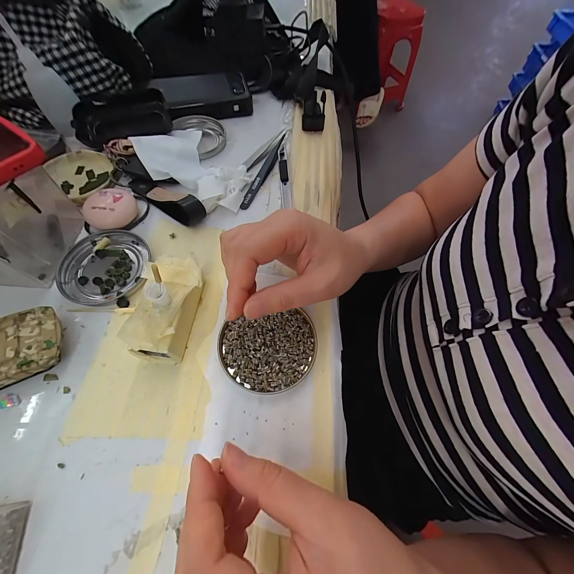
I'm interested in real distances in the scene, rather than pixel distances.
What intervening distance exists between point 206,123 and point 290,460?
40.6 cm

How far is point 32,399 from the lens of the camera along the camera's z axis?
191 mm

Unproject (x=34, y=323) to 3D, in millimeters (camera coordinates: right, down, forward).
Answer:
(-195, 28, 195)

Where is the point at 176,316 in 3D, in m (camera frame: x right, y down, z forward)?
(-0.084, 0.023, 0.192)

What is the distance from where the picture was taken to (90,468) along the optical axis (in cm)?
17.3

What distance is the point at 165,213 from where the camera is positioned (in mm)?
277

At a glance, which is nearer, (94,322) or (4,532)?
(4,532)

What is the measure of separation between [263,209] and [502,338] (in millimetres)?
243

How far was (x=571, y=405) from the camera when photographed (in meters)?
0.137

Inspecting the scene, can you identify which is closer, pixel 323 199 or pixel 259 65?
pixel 323 199

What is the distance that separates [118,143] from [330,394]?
34.2cm

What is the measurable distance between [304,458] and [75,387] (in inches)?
7.17

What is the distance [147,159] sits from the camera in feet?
0.939

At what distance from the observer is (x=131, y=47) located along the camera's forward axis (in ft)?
1.145

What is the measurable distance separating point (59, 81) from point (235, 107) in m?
0.201

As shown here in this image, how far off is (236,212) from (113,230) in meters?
0.123

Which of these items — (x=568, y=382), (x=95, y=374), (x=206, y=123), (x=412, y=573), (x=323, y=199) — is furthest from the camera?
(x=206, y=123)

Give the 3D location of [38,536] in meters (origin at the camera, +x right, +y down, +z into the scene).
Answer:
(-0.154, 0.155, 0.157)

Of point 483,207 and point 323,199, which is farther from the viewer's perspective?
point 323,199

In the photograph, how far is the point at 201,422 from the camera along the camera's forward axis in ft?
0.619

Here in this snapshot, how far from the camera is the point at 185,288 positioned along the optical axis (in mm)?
202

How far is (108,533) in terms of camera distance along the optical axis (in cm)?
15.9

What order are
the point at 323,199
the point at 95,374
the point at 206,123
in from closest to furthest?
the point at 95,374 < the point at 323,199 < the point at 206,123
